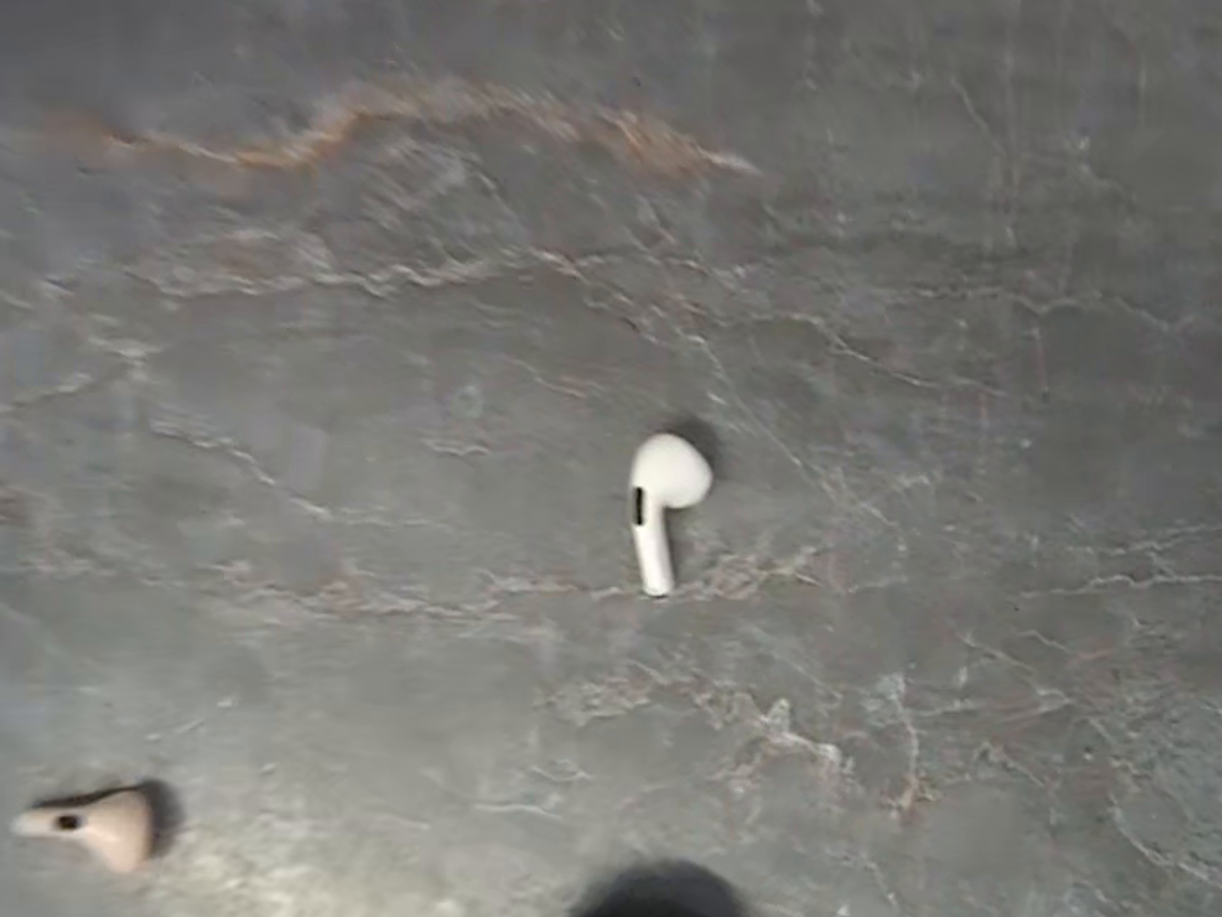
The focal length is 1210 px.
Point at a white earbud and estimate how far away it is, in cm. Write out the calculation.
Position in the image: (670, 474)
Endpoints: (639, 560), (684, 439)
Apparent span = sqrt((684 - 639)^2 + (560 - 439)^2) = 129 px
Actual span ≈ 2.6 cm
Distance = focal length * actual span / apparent span = 1210 * 2.6 / 129 = 24.4 cm
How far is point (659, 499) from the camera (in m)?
0.260
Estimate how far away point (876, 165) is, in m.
0.269
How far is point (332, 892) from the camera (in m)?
0.272
